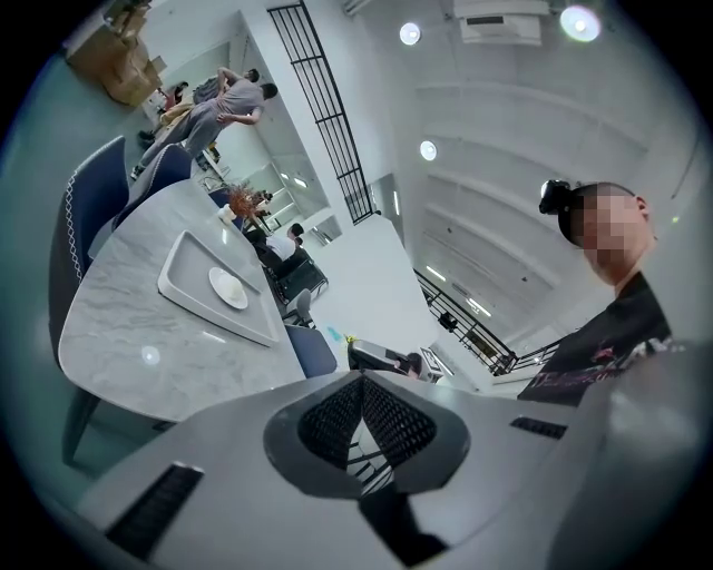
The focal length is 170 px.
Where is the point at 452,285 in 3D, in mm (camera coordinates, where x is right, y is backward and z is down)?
(3884, -6340, -52)

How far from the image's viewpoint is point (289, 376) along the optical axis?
469 mm

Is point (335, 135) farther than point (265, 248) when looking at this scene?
Yes

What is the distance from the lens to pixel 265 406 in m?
0.060

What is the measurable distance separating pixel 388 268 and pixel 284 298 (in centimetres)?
233.2

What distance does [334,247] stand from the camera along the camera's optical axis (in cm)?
441.2

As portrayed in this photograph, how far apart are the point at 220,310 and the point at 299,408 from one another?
1.402 feet

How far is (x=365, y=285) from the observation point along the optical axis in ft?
11.695

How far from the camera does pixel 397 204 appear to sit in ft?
18.410

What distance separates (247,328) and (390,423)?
1.471ft

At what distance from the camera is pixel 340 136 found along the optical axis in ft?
10.778

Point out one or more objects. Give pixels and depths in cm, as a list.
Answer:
- plate (230, 288): 43.1 cm

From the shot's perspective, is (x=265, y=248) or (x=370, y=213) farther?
(x=370, y=213)

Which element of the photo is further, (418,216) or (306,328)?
(418,216)

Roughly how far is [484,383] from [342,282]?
4.523 metres

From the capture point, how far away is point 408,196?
5.162 metres

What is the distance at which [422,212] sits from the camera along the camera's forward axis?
570.7 cm

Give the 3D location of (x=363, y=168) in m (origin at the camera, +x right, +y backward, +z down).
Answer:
(0.175, -4.181, -3.341)
